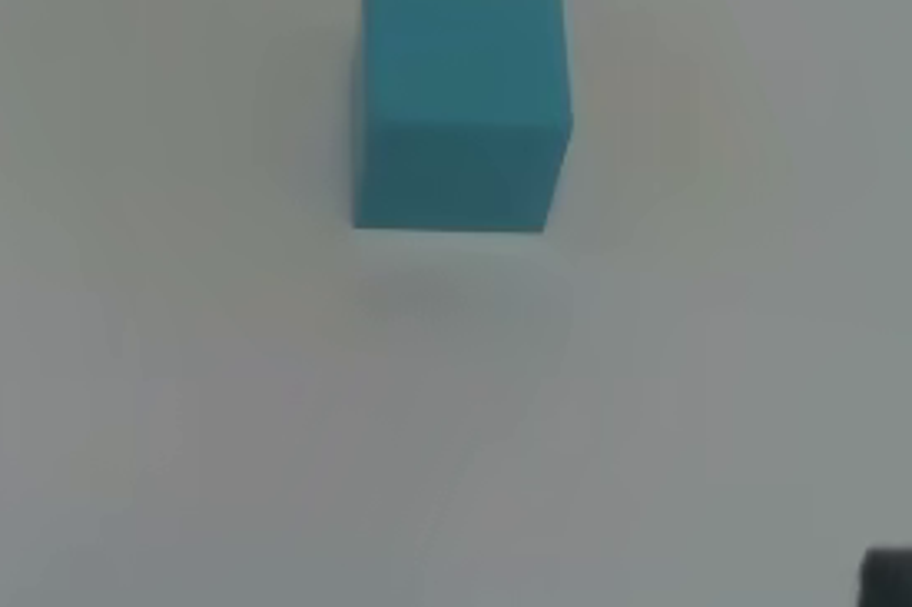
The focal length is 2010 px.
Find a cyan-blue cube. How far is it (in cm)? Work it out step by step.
Pixel: (462, 77)
Endpoints: (356, 96), (568, 96)
Span in the image = 568 - 356 = 212 px
True span ~ 4.0 cm
Depth = focal length * true span / span in the image = 2010 * 4.0 / 212 = 37.9 cm
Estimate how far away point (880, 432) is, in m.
0.379
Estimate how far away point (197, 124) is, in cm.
41.7
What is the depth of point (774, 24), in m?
0.441
